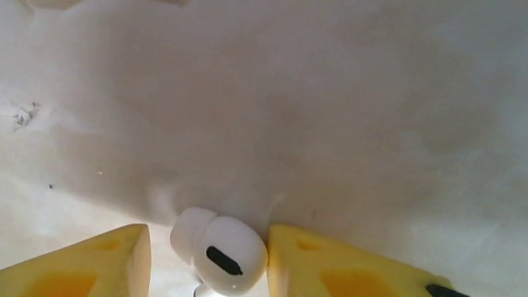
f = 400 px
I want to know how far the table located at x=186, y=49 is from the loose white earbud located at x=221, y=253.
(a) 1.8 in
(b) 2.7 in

a

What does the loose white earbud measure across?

0.7 in

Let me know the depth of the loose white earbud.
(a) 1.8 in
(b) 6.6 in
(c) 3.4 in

c

